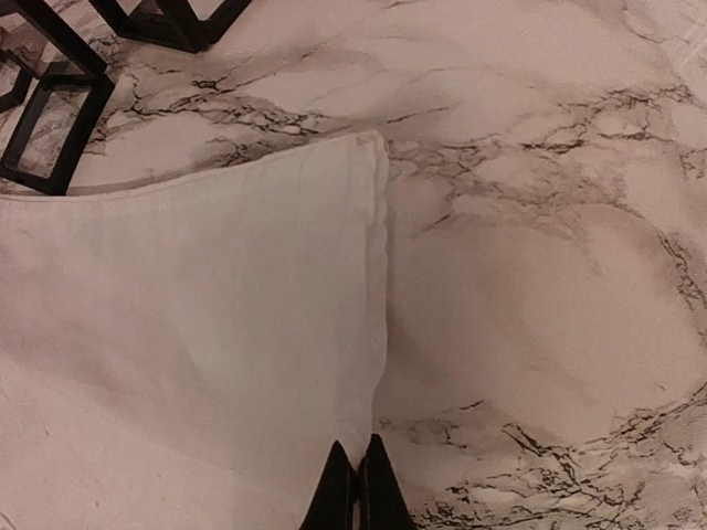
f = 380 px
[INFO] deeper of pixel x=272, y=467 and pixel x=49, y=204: Pixel x=49, y=204
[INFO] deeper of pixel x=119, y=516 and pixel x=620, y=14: Pixel x=620, y=14
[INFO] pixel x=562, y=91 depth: 13.9 centimetres
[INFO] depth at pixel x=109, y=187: 15.4 centimetres
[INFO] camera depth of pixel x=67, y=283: 14.6 centimetres
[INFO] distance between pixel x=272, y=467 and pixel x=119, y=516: 8.4 centimetres
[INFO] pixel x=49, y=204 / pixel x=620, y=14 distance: 32.8 centimetres
